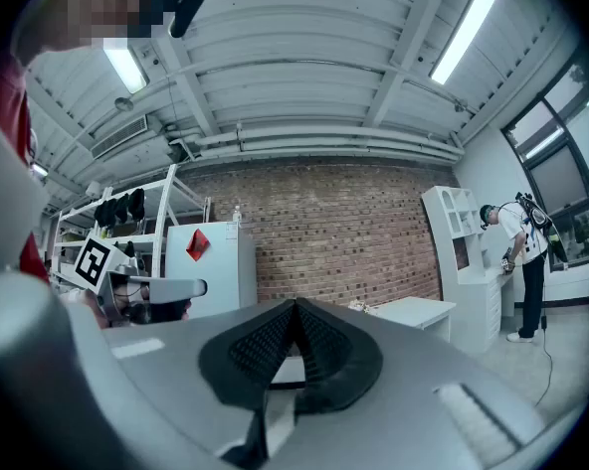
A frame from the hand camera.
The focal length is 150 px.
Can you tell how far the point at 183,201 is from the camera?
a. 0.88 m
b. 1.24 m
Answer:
b. 1.24 m
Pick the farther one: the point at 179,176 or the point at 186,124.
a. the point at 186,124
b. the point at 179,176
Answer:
b. the point at 179,176
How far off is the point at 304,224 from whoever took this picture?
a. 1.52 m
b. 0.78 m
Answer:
a. 1.52 m
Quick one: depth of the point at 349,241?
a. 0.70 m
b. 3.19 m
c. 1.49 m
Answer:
c. 1.49 m
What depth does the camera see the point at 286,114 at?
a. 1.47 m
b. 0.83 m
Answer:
a. 1.47 m
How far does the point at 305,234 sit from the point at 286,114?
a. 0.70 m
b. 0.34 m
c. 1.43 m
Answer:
c. 1.43 m
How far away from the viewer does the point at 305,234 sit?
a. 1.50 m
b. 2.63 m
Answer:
a. 1.50 m
